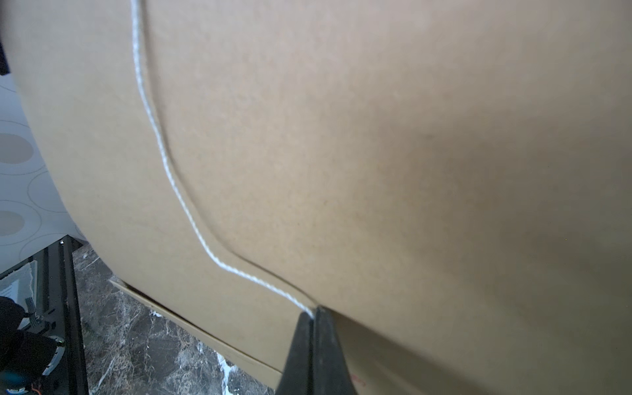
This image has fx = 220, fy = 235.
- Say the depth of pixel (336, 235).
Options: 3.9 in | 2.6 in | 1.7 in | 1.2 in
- 2.6 in
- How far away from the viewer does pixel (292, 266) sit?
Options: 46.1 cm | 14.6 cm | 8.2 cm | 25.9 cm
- 8.2 cm
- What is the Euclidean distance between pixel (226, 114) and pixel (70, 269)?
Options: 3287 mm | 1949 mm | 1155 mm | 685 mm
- 685 mm
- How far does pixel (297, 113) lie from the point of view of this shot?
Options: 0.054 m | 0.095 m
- 0.054 m
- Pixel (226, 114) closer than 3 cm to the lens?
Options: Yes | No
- No
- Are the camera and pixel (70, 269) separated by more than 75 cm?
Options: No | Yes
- No
